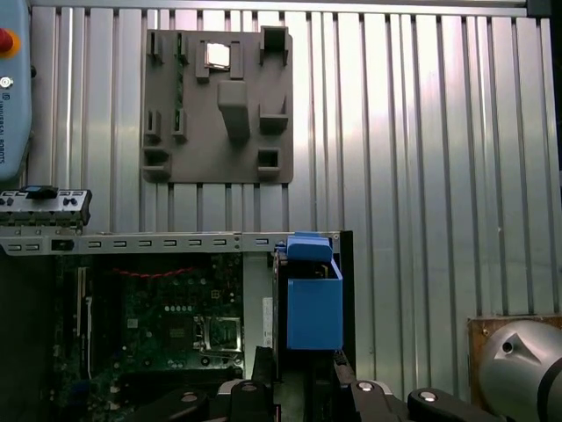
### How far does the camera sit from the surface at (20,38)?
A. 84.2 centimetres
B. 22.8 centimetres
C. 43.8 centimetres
C

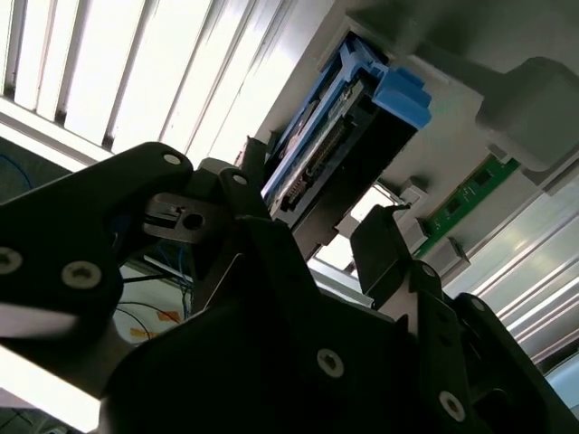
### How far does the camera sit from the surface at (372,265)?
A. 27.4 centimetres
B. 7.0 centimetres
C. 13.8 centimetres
C

